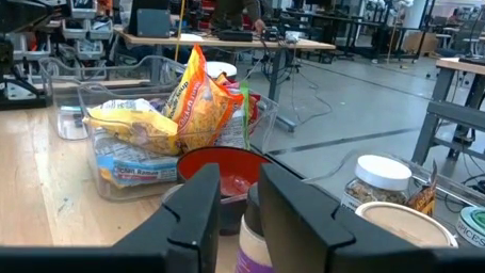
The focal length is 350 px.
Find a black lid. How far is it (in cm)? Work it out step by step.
Pixel: (253, 222)
Edge pixels: (249, 188), (254, 232)
Size in the image = sqrt((254 - 249)^2 + (232 - 188)^2) = 44 px
Actual size: about 2.9 cm
Depth = focal length * actual size / size in the image = 350 * 2.9 / 44 = 23.1 cm
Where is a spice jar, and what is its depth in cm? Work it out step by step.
Pixel: (378, 185)
Edge pixels: (351, 181), (406, 188)
Size in the image = sqrt((406 - 351)^2 + (188 - 181)^2) = 55 px
Actual size: about 4.7 cm
Depth = focal length * actual size / size in the image = 350 * 4.7 / 55 = 29.9 cm
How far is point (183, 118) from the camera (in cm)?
45.3
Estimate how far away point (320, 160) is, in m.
2.519
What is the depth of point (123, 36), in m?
2.301
